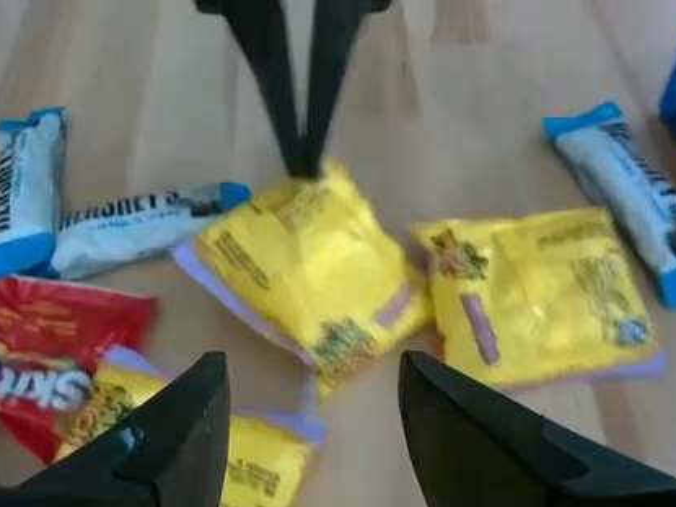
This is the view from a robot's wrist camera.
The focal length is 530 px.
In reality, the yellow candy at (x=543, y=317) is 2.6 inches wide.
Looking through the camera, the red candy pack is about 7.5 inches away.
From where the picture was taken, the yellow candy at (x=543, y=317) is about 6.9 inches away.
